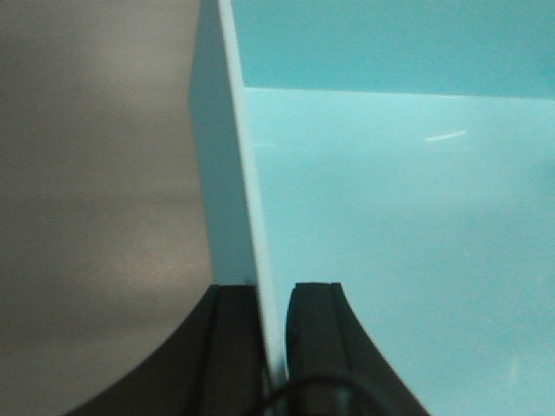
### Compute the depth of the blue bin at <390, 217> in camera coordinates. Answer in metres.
0.230

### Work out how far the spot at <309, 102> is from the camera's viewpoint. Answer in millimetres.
245

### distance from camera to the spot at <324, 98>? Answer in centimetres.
24.7

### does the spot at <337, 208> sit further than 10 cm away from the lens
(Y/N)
Y

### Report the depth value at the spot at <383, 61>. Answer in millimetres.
231

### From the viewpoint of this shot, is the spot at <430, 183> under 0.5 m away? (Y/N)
Y

